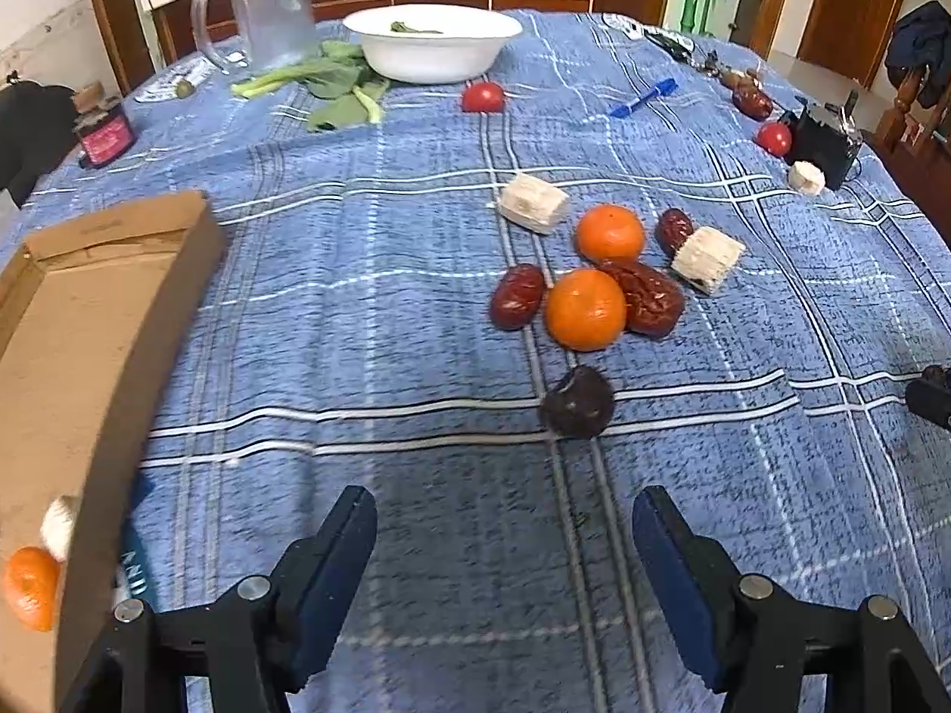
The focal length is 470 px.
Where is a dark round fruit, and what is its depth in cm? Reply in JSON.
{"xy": [576, 403], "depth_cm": 16.1}
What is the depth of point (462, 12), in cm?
35.0
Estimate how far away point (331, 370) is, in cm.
18.5
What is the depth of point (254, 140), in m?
0.285
